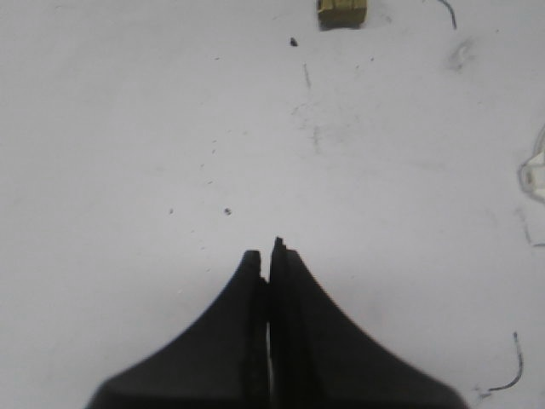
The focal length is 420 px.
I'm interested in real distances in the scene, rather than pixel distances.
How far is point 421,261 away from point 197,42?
231 mm

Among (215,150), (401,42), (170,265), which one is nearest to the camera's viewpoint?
(170,265)

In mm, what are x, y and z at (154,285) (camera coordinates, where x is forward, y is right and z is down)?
(279, -79, 67)

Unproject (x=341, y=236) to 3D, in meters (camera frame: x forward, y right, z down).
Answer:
(0.289, 0.048, 0.035)

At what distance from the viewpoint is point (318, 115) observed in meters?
0.311

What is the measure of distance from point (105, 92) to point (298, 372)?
0.290 metres

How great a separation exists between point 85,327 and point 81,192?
0.296 ft

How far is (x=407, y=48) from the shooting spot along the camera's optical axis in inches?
12.83

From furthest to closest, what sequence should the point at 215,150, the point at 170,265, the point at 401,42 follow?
the point at 401,42 → the point at 215,150 → the point at 170,265

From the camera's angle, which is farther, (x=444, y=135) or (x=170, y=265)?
(x=444, y=135)

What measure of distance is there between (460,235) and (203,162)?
0.614 feet

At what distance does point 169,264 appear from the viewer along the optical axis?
0.283 metres

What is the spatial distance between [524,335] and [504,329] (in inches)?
0.53

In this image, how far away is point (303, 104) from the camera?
313 millimetres

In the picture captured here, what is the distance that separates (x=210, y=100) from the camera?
31.3 cm

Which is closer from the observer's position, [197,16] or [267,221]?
[267,221]

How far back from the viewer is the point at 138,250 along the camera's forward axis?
0.285m

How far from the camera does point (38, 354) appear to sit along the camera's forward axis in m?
0.268

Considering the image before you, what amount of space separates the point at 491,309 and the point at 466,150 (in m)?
0.111

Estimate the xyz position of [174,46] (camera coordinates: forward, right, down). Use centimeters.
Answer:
(32.3, -7.6, -10.7)

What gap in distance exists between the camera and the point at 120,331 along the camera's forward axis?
10.71 inches

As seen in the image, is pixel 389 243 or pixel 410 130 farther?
pixel 410 130

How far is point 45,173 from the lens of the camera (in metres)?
0.297
